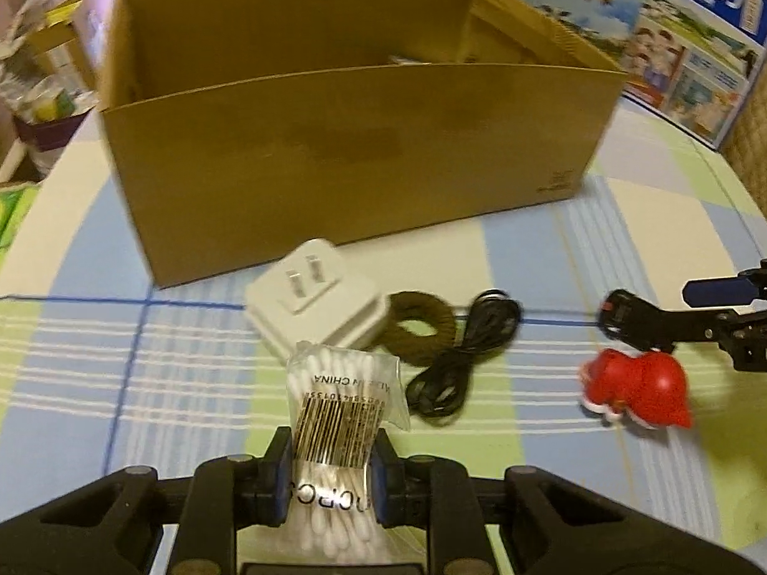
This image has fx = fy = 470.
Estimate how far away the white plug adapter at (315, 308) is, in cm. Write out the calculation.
Real size ~ 6.0 cm
Edge pixels: (270, 347), (358, 272)
Size in pixels = sqrt((358 - 270)**2 + (347 - 272)**2) = 116 px
Distance from the camera = focal length * real size / size in pixels = 470 * 6.0 / 116 = 24.3 cm
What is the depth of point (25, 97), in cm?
70.7
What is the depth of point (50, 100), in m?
0.721
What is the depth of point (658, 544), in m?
0.057
